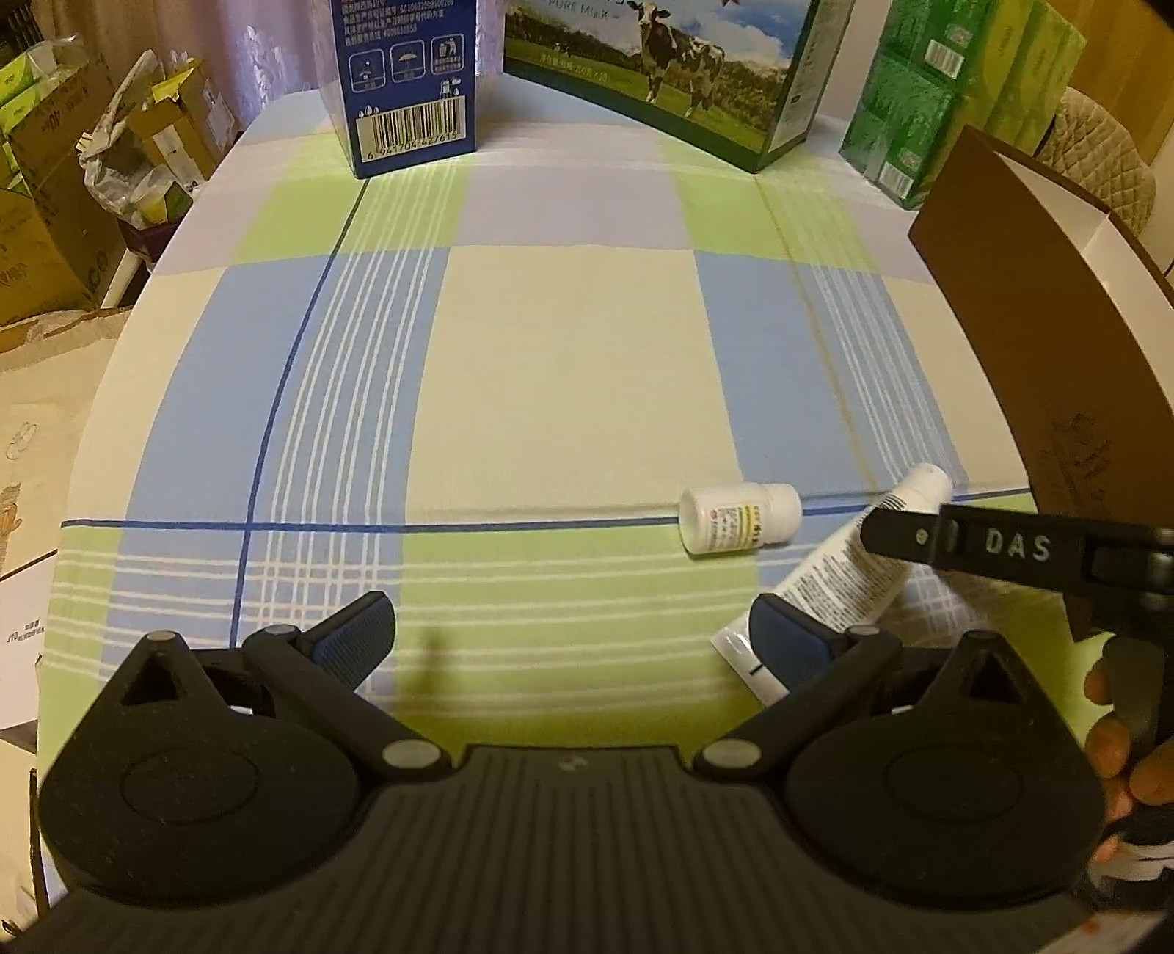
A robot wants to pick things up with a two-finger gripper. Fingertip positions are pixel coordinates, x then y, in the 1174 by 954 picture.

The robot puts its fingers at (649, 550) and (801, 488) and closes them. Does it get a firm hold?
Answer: Yes

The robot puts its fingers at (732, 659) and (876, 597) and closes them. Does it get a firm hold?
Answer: No

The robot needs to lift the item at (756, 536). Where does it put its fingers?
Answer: [[725, 478], [747, 577]]

